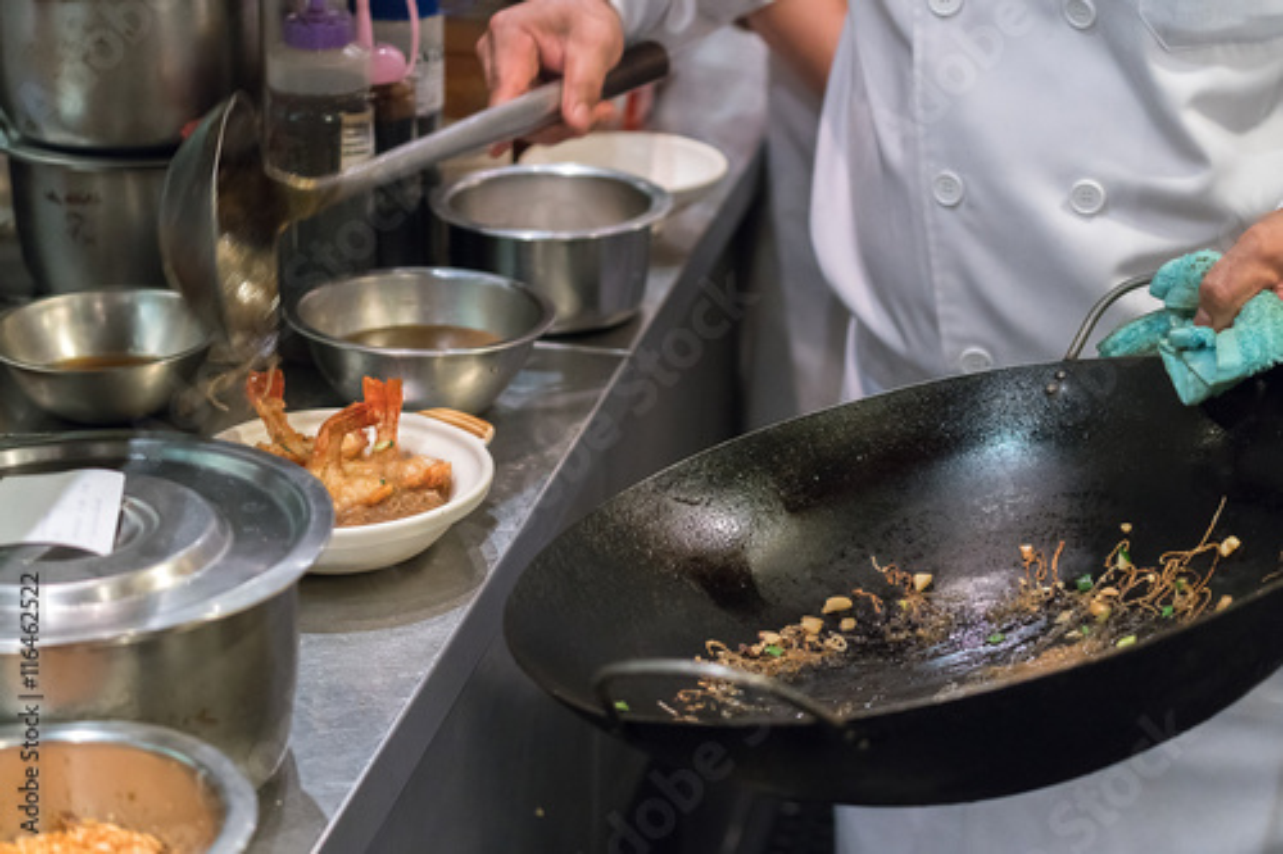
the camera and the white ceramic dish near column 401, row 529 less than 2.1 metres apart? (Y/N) Y
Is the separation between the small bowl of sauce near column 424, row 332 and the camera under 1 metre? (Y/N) N
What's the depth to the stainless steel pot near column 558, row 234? 1.60 metres
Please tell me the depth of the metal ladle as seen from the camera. 1.39 metres
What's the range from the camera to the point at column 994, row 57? 1.45 metres
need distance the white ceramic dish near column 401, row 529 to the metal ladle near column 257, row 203 0.25 metres
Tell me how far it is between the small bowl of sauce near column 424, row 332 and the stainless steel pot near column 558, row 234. 0.12 metres
